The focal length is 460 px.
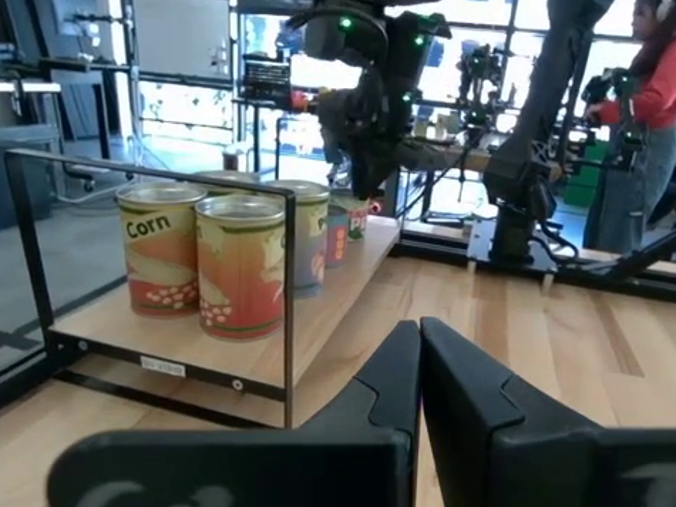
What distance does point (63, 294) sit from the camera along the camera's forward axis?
214.8 cm

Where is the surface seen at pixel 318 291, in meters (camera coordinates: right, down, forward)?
(-0.019, 0.037, 0.455)

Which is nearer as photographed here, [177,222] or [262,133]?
[177,222]

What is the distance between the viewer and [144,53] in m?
3.86

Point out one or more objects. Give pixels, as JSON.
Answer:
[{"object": "person", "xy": [648, 113]}]

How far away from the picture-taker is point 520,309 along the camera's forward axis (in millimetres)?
542

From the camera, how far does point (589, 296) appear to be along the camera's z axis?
23.12 inches

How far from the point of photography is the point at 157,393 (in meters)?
0.37

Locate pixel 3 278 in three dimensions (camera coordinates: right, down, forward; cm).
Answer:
(-155.2, 11.7, 225.6)

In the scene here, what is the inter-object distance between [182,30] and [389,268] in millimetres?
3801

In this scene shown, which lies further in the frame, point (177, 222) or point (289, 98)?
point (289, 98)

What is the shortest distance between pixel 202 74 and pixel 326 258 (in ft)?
12.40

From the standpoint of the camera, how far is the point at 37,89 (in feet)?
9.84

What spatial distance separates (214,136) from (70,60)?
1.10 m

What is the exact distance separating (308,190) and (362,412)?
1.225 feet

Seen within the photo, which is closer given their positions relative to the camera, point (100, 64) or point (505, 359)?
point (505, 359)

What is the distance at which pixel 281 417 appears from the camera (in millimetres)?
350

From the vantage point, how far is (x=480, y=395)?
0.07 meters
